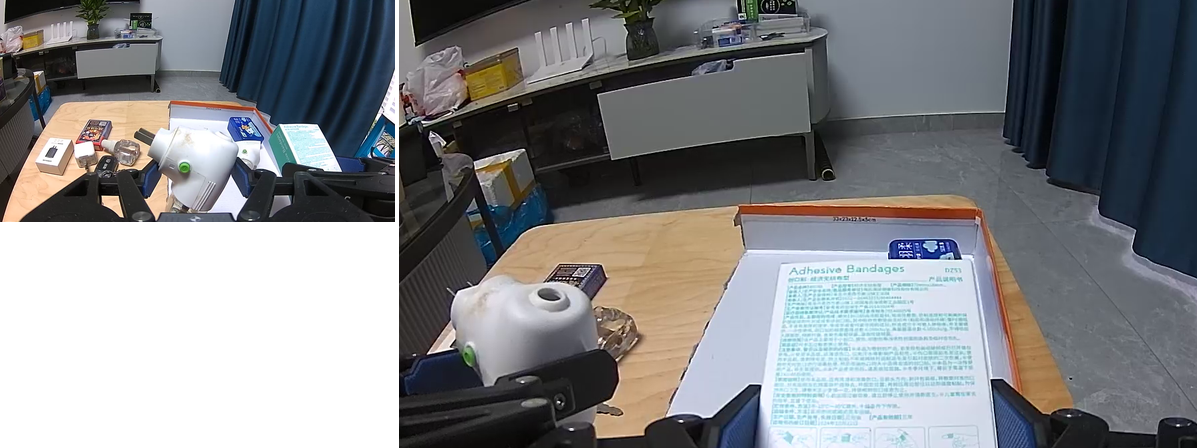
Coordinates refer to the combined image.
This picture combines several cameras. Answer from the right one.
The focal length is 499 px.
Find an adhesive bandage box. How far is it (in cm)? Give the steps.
Position in the image: (880, 393)
Edge pixels: (762, 389), (990, 389)
Apparent span = 990 - 762 = 228 px
Actual span: about 6.3 cm
Depth = focal length * actual span / apparent span = 499 * 6.3 / 228 = 13.8 cm
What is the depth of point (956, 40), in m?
1.690
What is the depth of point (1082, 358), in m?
0.903
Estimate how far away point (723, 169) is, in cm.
164.2
